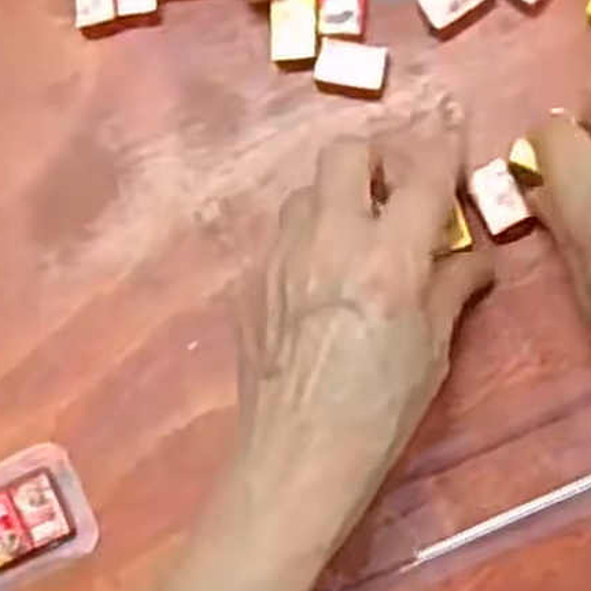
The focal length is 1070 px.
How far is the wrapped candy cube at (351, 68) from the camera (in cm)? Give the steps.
Endpoints: (314, 63), (387, 75)
True size ~ 2.8 cm
Size in the image = sqrt((387 - 314)**2 + (75 - 63)**2) = 74 px
Depth = focal length * true size / size in the image = 1070 * 2.8 / 74 = 40.5 cm
